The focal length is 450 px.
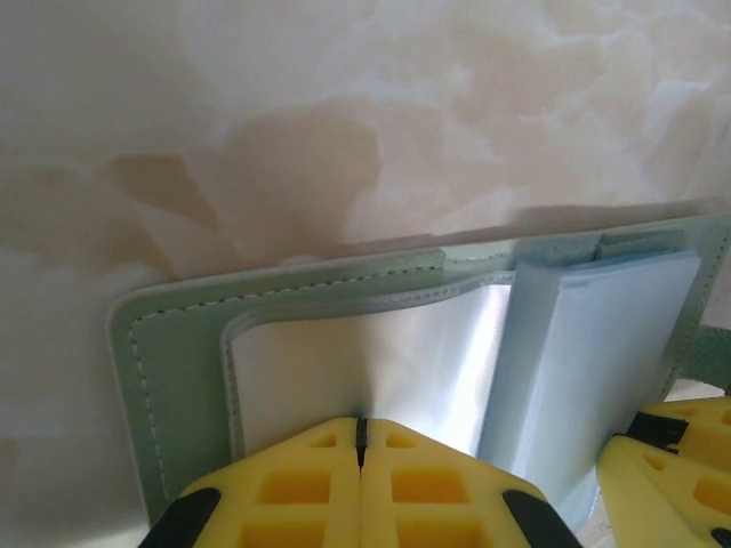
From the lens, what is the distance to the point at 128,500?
7.8 centimetres

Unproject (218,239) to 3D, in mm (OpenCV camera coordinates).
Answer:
(-21, -6, 68)

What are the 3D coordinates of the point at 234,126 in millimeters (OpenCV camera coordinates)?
(-17, -21, 63)

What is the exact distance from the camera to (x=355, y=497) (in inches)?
2.43

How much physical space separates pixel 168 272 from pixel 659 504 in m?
0.119

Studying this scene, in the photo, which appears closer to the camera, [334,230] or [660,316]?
[334,230]

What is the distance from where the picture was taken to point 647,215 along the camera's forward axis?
0.381ft

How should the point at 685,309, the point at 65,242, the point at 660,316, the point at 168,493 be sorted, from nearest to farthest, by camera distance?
the point at 65,242
the point at 168,493
the point at 660,316
the point at 685,309

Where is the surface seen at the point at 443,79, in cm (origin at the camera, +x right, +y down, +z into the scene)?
(1.4, -3.3, 7.5)

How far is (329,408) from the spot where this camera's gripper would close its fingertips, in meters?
0.012

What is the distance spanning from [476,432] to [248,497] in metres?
0.070

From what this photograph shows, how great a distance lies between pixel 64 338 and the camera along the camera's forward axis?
2.49 inches

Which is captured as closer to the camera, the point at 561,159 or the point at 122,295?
the point at 122,295

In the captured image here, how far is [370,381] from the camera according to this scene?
90 mm

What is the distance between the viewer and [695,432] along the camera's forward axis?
0.127 m

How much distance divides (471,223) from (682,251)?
0.214 feet

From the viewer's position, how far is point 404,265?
3.33 inches

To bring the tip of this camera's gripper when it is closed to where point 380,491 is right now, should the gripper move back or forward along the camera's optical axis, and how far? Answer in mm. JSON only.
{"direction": "back", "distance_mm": 31}

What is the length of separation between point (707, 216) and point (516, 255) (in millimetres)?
73

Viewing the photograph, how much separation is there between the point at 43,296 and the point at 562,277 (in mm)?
90

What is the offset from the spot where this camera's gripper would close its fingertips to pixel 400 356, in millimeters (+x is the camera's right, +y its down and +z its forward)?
(8, -18, -3)

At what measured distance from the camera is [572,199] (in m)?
0.101

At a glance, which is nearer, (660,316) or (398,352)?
(398,352)

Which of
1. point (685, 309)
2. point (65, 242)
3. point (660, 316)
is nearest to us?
point (65, 242)

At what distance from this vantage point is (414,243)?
0.279ft

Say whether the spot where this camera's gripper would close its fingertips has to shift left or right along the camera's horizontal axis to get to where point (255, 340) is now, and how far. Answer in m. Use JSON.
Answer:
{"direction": "left", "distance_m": 0.018}

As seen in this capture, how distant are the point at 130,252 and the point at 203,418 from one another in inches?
1.27
